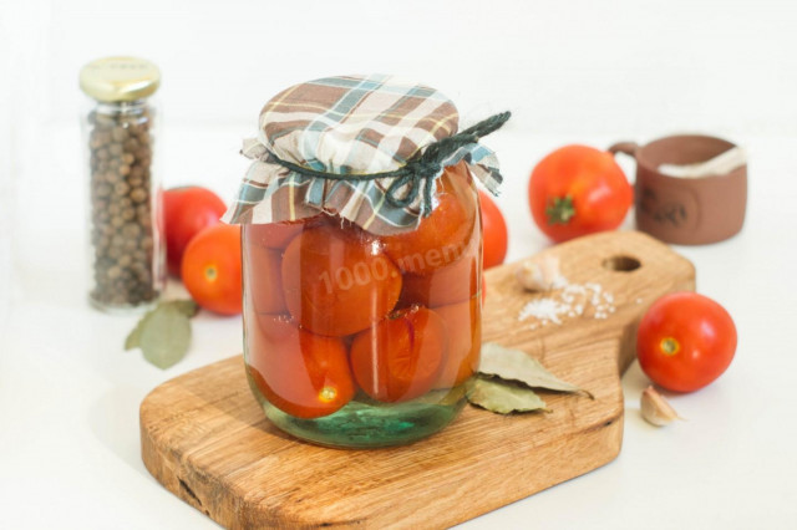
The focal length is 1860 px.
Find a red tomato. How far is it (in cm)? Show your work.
Position in the image: (338, 280)
Endpoints: (283, 256), (395, 304)
Size in pixels = sqrt((395 - 283)**2 + (304 - 256)**2) = 122 px
True size ~ 5.3 cm
Distance from the camera = focal length * true size / size in pixels = 1860 * 5.3 / 122 = 80.8 cm
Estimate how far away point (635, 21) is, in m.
1.367
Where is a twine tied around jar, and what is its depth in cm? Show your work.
Position in the image: (415, 166)
Endpoints: (270, 161), (509, 116)
Size in pixels = sqrt((509 - 270)**2 + (161 - 116)**2) = 243 px
True size ~ 10.3 cm
Distance from the camera = focal length * true size / size in pixels = 1860 * 10.3 / 243 = 78.8 cm
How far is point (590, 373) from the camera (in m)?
0.917
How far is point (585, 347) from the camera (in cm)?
94.5
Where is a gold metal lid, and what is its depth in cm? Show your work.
Position in the image: (120, 79)
Endpoints: (80, 80), (160, 77)
Size in pixels = sqrt((160 - 80)**2 + (80 - 77)**2) = 80 px
True size ~ 4.2 cm
Distance from the camera = focal length * true size / size in pixels = 1860 * 4.2 / 80 = 97.7 cm
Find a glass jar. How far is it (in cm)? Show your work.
Position in the image: (361, 258)
Endpoints: (358, 444), (372, 75)
Size in pixels = sqrt((372 - 358)**2 + (444 - 75)**2) = 369 px
True size ~ 16.2 cm
Distance from the camera = focal length * true size / size in pixels = 1860 * 16.2 / 369 = 81.7 cm
